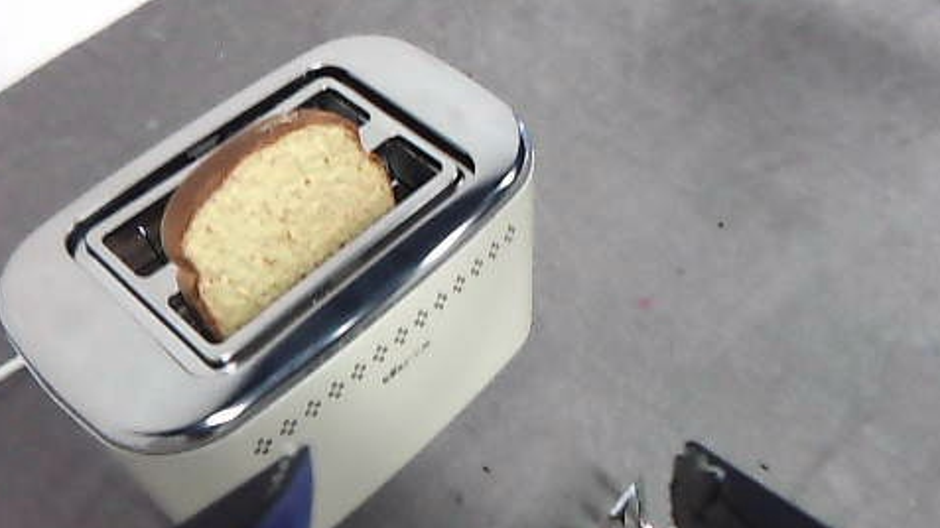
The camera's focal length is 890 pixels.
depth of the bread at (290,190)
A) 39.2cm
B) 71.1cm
A)
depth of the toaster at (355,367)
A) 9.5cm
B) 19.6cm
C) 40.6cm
C)
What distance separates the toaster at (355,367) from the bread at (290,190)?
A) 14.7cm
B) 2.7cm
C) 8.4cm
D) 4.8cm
C)
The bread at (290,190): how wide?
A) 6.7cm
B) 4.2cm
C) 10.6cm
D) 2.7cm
A)
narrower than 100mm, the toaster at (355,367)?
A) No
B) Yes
A)
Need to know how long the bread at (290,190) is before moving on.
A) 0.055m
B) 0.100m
B)
